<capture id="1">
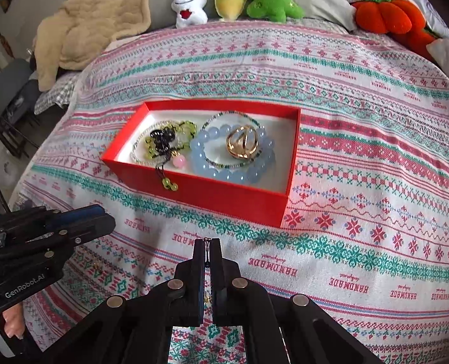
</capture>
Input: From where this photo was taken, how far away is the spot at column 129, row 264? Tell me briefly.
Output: I'd say 16.9 cm.
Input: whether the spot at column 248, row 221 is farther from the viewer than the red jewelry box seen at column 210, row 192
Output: yes
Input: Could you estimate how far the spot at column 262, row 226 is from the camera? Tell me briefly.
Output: Estimated at 16.8 cm.
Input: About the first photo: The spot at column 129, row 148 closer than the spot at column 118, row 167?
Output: no
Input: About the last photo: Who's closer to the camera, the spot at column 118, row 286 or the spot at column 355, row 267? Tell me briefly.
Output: The spot at column 355, row 267 is in front.
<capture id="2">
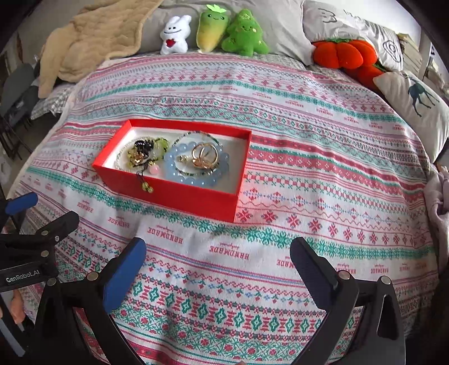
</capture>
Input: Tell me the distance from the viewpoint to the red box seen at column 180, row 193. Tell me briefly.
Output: Close to 16.4 cm.
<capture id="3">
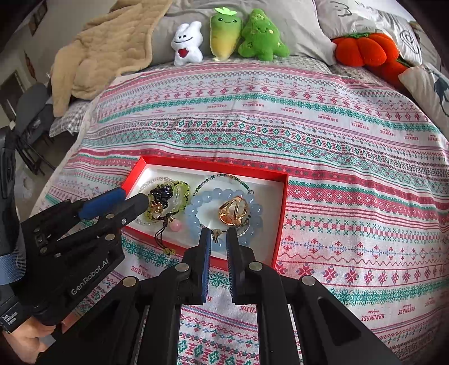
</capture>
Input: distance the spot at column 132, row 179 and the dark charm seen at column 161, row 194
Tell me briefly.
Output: Around 5.3 cm.
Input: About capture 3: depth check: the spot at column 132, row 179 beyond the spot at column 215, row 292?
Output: yes
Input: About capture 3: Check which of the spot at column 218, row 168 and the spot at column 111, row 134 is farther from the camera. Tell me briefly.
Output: The spot at column 111, row 134 is further away.
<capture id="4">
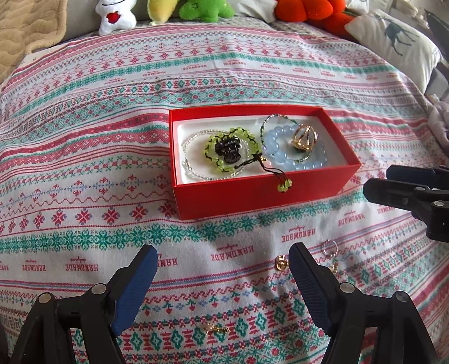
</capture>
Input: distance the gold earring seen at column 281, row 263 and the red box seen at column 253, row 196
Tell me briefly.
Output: Approximately 6.7 cm.
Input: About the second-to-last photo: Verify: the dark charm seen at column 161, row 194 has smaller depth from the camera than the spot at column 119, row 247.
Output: no
